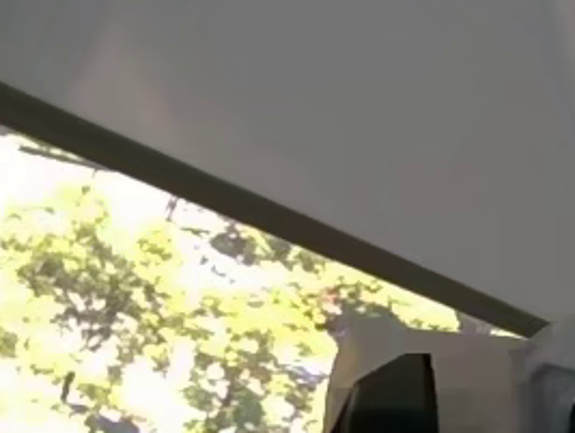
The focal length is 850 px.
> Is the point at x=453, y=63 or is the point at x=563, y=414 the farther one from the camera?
The point at x=453, y=63
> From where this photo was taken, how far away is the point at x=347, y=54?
792 millimetres
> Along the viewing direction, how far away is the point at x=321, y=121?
805 millimetres
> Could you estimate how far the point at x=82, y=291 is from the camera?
826 millimetres
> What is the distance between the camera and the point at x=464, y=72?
850 millimetres
